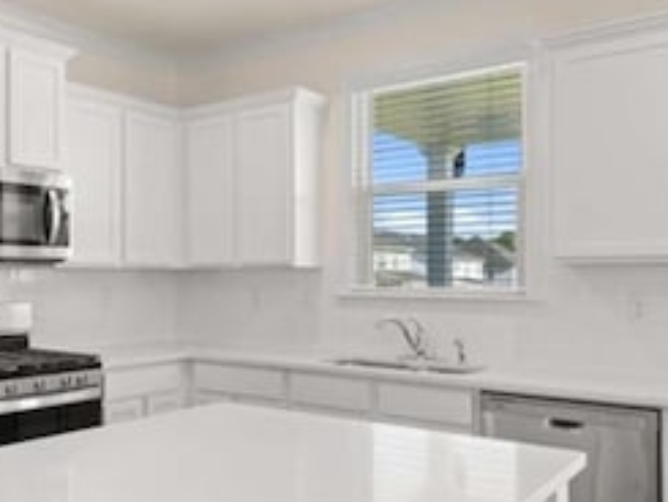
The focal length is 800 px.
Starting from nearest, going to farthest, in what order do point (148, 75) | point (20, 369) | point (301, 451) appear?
point (301, 451) → point (20, 369) → point (148, 75)

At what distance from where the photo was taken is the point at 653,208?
3.55m

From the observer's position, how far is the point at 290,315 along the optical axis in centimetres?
470

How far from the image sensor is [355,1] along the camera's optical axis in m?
4.33

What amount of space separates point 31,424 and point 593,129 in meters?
2.67

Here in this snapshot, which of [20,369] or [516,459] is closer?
[516,459]

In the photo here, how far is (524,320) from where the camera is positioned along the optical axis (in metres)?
4.05

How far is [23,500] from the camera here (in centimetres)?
142

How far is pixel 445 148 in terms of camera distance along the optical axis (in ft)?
14.3

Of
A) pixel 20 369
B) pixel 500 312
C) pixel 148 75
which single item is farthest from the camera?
pixel 148 75

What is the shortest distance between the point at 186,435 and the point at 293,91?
270cm

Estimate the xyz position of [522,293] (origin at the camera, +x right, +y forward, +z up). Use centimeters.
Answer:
(84, 405, -20)

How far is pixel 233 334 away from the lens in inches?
193

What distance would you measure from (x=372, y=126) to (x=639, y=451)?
215 cm

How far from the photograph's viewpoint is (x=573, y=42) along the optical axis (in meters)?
3.68

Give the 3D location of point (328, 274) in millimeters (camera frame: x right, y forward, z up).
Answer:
(-65, 4587, -134)

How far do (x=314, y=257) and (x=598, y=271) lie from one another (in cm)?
143

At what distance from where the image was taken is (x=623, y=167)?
11.8 ft

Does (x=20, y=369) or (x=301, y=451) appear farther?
(x=20, y=369)

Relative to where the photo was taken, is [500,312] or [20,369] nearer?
[20,369]

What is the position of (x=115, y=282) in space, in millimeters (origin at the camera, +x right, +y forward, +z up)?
(-1319, 4615, -189)

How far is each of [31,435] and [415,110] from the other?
8.50ft

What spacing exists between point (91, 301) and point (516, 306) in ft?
7.40
